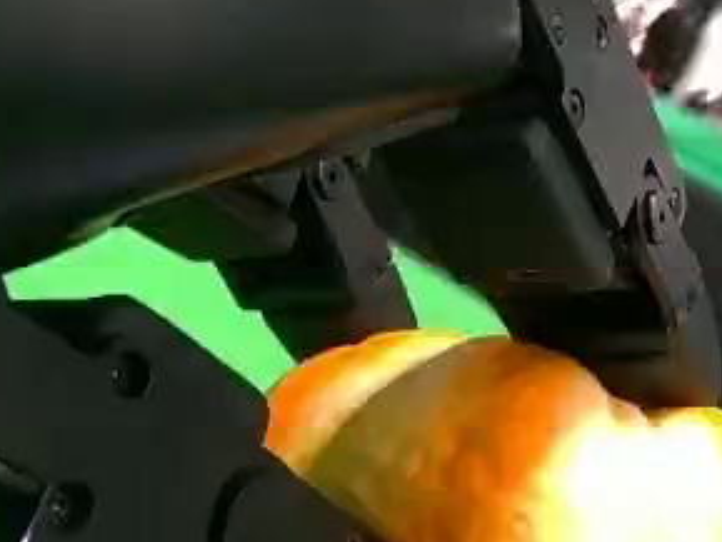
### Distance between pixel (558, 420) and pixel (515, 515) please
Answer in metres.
0.014 metres

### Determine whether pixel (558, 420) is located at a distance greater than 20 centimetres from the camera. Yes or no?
No

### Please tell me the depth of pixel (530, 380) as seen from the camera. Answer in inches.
5.1 inches

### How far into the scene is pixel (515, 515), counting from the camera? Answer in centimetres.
11.8 centimetres

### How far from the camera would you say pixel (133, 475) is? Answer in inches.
3.6 inches

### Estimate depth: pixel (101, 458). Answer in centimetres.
8.8 centimetres

